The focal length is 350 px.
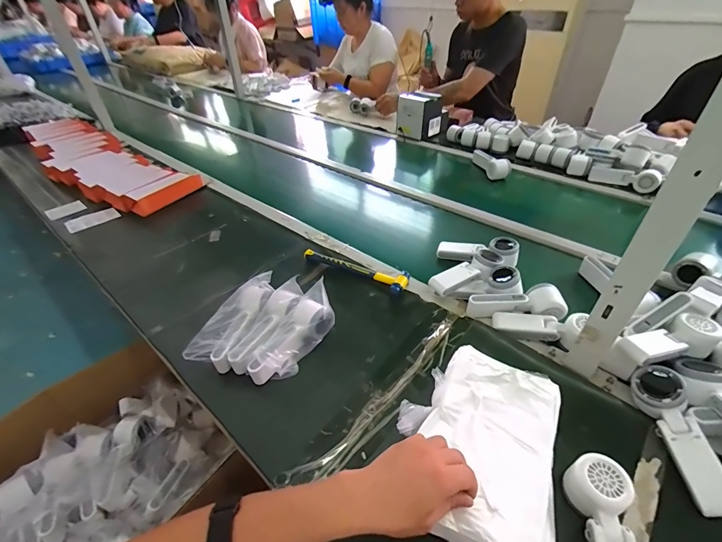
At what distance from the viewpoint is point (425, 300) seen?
0.68m

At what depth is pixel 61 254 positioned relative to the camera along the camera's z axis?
7.109ft

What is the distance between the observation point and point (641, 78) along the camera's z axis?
6.264 ft

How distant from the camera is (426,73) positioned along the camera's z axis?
1.56 meters

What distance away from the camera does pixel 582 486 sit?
0.39 meters

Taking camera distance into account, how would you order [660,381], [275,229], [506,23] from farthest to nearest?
1. [506,23]
2. [275,229]
3. [660,381]

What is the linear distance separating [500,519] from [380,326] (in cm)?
34.0

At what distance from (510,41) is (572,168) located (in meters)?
0.66

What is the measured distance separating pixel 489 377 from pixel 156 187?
1029 mm

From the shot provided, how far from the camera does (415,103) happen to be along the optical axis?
4.091 feet

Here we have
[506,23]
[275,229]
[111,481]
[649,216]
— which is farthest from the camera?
[506,23]

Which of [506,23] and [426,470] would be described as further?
[506,23]

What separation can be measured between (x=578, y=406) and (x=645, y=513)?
131 mm

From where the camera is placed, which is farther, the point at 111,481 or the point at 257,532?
the point at 111,481

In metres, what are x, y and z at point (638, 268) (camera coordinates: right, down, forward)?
(0.325, -0.002, 0.407)

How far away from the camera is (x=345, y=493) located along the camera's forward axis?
1.080 feet

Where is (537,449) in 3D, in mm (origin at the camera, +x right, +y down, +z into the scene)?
(213, 215, 419)

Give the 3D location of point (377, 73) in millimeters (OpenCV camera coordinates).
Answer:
(82, -999, 1758)

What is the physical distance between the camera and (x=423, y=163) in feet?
4.66

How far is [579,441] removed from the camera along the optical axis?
0.47 m

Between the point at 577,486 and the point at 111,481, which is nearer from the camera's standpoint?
the point at 577,486

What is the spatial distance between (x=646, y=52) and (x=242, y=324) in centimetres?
246.1

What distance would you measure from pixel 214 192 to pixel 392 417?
0.86 m
